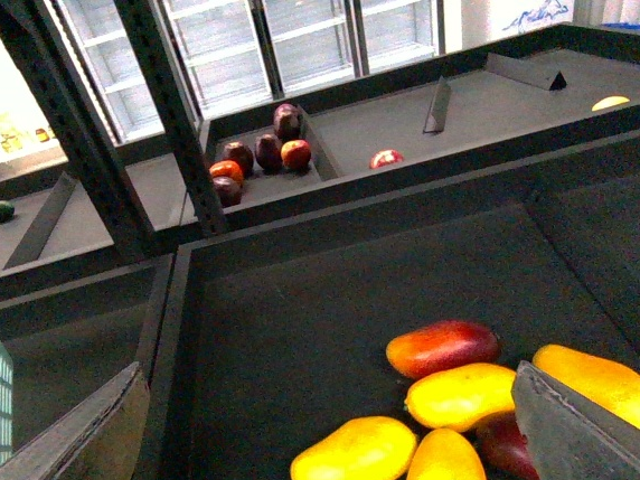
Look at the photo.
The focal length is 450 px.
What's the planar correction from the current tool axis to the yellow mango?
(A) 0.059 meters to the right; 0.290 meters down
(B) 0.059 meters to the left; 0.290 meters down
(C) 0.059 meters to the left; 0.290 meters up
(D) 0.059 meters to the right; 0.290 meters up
A
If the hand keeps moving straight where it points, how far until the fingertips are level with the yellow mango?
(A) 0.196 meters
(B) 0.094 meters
A
